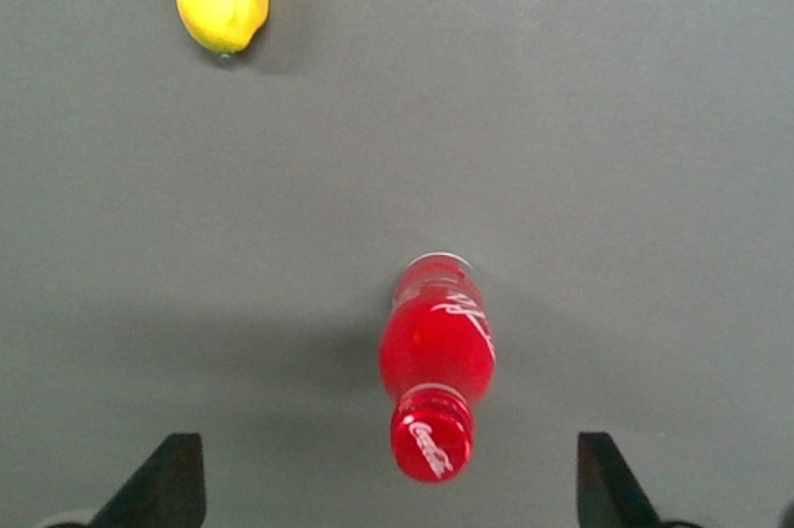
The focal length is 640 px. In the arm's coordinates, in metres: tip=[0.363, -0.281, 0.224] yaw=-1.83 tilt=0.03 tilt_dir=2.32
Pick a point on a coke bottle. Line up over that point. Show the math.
Coke bottle: pixel (435, 351)
Spot straight below the gripper: (407, 301)
Error right in the picture ≈ 0.012 m
Error up in the picture ≈ -0.010 m
Picture right, in the arm's axes = (cos(yaw), sin(yaw)) = (cos(-1.83), sin(-1.83)) = (-0.256, -0.967)
Picture up, in the arm's axes = (-sin(yaw), cos(yaw)) = (0.967, -0.256)
Move = error right * picture right + error up * picture up = 0.012 * (-0.256, -0.967) + (-0.010) * (0.967, -0.256) = (-0.013, -0.009) m
Target = tip + move = (0.363, -0.281) + (-0.013, -0.009) = (0.350, -0.290) m
Length of the move = sqrt((-0.013)^2 + (-0.009)^2) = 0.016 m
Lined up before the move (within 0.02 m)? 0.016 < 0.02, so yes
